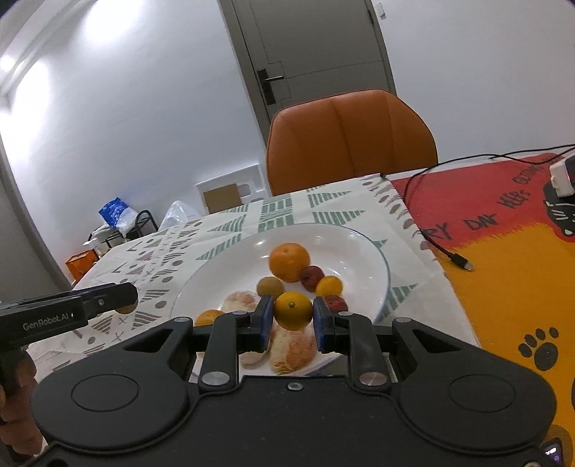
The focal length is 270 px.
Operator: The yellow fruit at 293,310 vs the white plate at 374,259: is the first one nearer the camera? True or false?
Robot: True
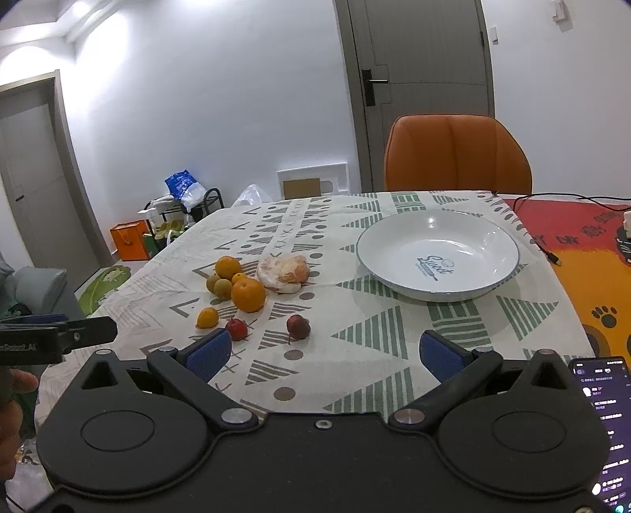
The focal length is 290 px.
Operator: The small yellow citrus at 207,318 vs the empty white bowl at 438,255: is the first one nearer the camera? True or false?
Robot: True
